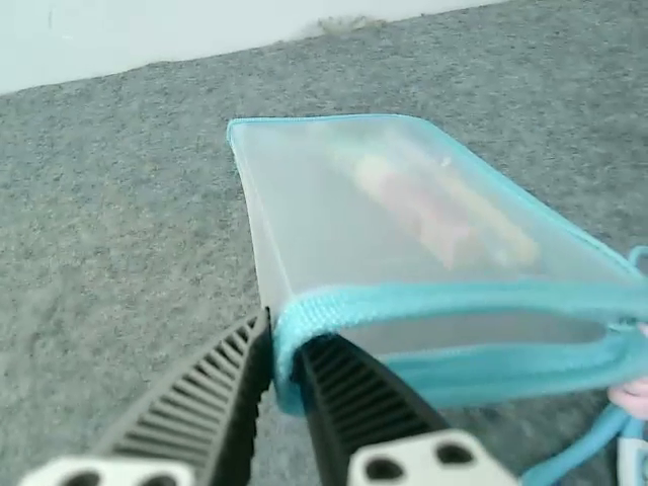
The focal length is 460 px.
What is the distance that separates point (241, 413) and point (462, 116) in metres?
0.24

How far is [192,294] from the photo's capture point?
0.723 ft

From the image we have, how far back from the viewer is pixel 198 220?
0.807 ft

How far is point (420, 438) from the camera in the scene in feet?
0.25

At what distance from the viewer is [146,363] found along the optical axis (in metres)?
0.20

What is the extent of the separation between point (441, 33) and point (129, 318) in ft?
0.91

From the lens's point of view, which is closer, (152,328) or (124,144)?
(152,328)

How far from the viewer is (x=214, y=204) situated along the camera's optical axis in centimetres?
25.1

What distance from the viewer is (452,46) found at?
0.32 meters

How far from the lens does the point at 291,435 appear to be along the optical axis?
7.05 inches

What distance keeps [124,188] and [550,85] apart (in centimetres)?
26.4

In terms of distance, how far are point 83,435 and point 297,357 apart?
13.1cm

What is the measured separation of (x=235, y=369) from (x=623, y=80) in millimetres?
296

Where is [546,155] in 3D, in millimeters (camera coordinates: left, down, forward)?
(-124, -47, 253)

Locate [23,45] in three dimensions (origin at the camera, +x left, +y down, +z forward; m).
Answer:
(0.230, -0.151, 0.351)

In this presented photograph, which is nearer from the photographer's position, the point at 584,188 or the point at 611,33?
the point at 584,188

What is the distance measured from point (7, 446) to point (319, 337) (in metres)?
0.17

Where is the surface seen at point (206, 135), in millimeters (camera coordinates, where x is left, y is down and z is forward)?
(72, -66, 285)

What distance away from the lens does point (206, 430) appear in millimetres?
80

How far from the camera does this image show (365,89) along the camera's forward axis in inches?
11.76

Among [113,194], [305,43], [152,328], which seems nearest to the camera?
[152,328]

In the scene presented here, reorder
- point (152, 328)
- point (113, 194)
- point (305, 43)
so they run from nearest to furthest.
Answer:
1. point (152, 328)
2. point (113, 194)
3. point (305, 43)

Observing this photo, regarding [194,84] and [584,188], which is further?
[194,84]
